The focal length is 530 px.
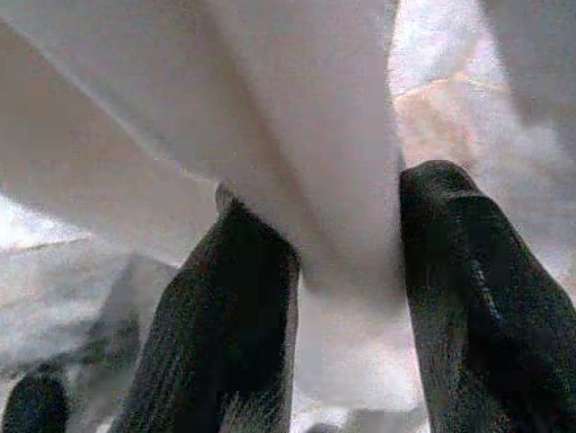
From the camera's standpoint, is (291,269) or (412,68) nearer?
(291,269)

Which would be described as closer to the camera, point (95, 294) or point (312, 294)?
point (312, 294)

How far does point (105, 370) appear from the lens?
2.154 ft

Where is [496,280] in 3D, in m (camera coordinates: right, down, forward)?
(0.025, 0.008, 0.062)

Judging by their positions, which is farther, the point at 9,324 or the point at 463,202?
the point at 9,324

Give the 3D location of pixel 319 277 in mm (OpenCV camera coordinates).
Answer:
(5, 9, 79)

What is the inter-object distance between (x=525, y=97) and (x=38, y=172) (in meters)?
0.67

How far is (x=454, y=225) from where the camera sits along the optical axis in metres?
0.07

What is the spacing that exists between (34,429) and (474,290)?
67.6cm

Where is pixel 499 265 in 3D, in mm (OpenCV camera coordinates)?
(25, 6, 63)

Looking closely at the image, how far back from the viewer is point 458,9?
27.50 inches

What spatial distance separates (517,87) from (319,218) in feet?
2.23

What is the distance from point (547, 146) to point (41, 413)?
0.67 meters

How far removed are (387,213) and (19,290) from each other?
71.7cm

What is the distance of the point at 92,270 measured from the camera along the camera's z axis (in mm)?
687

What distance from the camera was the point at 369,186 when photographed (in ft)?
0.24

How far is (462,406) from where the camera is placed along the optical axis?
6.5cm

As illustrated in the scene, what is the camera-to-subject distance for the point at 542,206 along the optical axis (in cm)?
62.4

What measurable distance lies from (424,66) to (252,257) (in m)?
0.68

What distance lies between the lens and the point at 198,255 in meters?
0.07

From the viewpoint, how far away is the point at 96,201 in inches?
4.12
